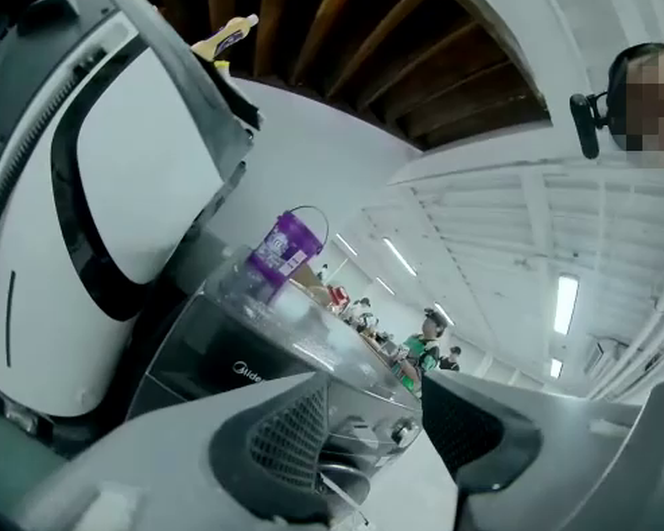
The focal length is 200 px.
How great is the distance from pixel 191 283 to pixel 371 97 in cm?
191.1

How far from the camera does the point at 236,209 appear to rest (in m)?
1.501

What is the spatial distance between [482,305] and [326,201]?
3652mm

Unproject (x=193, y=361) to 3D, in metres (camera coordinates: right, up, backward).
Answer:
(-0.169, -0.111, -0.213)

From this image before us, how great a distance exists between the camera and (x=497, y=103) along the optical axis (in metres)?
0.788

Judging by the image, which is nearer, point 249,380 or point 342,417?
point 249,380

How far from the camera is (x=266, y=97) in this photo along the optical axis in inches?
50.02

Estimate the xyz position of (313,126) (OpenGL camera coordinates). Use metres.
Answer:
(-0.182, 1.085, -1.443)

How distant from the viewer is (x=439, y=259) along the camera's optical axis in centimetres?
331.7

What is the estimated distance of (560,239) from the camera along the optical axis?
1163 millimetres

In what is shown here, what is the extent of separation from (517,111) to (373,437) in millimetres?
1834

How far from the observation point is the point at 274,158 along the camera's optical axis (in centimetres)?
145.4

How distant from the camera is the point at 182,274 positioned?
1467 millimetres

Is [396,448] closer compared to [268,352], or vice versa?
[268,352]

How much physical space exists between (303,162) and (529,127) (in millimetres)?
1611

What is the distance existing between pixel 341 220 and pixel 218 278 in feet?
5.273

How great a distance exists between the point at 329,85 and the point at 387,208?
2453 millimetres

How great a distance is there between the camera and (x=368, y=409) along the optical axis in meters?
0.300

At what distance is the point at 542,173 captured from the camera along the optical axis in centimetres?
96.0

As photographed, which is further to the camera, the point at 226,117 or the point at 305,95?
the point at 305,95

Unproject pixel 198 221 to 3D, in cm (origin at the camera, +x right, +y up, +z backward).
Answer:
(-74.8, 24.3, -106.7)

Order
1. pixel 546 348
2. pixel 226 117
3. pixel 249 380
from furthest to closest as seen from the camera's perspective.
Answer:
pixel 546 348 → pixel 226 117 → pixel 249 380

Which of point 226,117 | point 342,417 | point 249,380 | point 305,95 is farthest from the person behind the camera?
point 305,95
